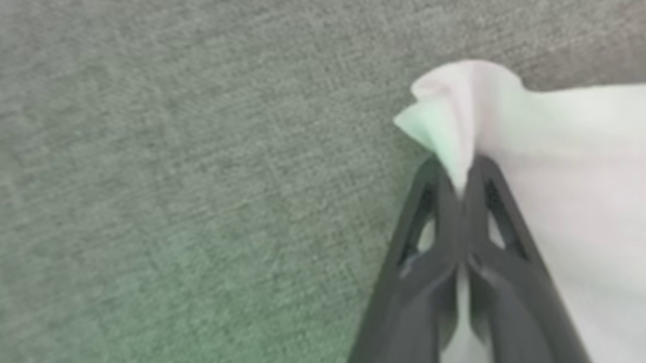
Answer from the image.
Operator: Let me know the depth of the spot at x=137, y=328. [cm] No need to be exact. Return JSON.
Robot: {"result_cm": 12}
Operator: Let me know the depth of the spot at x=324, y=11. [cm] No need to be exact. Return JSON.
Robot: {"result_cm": 11}
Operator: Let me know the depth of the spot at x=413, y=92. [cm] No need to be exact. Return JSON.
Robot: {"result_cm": 11}
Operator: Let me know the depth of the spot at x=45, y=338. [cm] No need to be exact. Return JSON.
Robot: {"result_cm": 13}
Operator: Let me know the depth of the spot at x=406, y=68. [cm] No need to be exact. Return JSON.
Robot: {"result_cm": 11}
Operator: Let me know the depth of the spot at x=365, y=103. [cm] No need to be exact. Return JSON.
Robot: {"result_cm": 11}
